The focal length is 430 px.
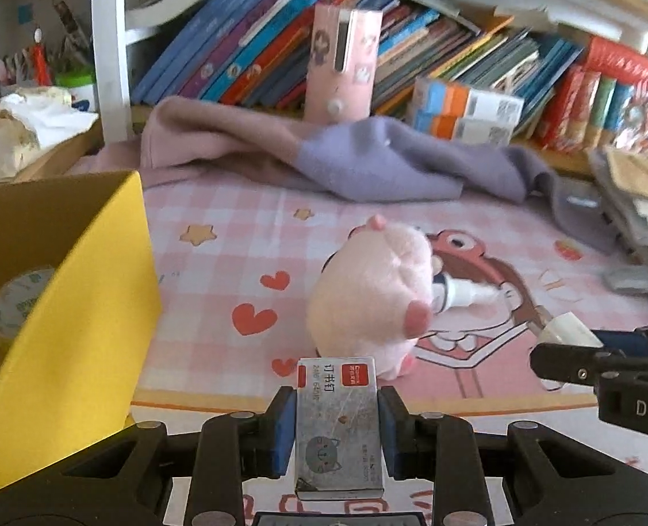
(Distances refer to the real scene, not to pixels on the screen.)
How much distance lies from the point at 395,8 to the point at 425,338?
1.441 ft

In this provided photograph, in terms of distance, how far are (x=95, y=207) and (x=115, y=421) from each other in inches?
5.36

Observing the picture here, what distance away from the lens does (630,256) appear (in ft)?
1.469

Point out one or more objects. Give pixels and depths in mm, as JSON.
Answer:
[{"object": "small staple box", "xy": [337, 428], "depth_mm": 125}, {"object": "tape roll", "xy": [19, 302], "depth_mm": 256}, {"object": "yellow cardboard box", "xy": [64, 334], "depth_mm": 167}]

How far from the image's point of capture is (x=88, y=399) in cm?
18.7

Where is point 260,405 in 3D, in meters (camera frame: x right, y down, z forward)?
(-0.040, 0.089, 0.258)

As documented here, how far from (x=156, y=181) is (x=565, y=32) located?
2.138 ft

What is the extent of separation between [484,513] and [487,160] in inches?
19.41

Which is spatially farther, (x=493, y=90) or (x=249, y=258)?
(x=493, y=90)

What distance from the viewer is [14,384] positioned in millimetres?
125

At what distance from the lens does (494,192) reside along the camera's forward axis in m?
0.502

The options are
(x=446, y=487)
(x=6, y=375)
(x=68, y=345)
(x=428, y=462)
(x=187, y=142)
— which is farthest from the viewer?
(x=187, y=142)

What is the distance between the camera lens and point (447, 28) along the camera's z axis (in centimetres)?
51.5

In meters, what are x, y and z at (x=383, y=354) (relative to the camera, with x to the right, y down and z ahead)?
(0.033, 0.052, 0.237)

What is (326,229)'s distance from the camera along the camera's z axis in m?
0.421

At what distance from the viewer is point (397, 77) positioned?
1.816 feet

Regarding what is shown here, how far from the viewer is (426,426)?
0.316ft

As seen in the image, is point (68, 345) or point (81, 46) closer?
point (68, 345)
